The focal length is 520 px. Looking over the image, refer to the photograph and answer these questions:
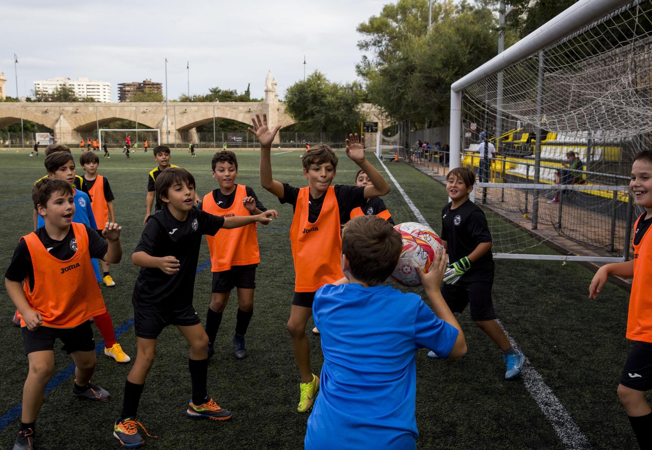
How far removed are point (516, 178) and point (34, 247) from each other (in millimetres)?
13944

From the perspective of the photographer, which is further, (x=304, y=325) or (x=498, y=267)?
(x=498, y=267)

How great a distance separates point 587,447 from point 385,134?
74359 mm

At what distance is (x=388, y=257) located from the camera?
1.87 m

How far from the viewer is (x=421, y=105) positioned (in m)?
27.5

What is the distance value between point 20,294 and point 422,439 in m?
2.50

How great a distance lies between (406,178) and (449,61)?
8790mm

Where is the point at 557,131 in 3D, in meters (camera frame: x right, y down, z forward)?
(3.47, -1.40, 7.80)

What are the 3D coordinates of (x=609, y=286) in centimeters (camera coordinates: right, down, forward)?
(346, 75, 635)

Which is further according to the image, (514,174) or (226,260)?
(514,174)

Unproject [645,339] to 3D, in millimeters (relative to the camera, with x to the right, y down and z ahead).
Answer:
(1560, 558, 2541)

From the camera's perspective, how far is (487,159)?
12.1m

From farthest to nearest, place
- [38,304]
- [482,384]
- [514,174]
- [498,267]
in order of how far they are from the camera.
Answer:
[514,174]
[498,267]
[482,384]
[38,304]

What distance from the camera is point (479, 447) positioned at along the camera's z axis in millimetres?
3068

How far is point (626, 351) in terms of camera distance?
4.41m

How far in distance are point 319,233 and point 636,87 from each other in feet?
15.8

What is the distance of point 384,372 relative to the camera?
1.79 metres

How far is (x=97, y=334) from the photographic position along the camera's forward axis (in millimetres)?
4879

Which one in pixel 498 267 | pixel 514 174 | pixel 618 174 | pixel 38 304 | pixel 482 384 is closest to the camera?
pixel 38 304

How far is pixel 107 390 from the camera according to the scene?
3.79m

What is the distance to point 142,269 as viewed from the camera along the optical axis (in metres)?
3.24

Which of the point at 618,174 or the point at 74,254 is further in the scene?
the point at 618,174

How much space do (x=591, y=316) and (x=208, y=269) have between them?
15.5 ft
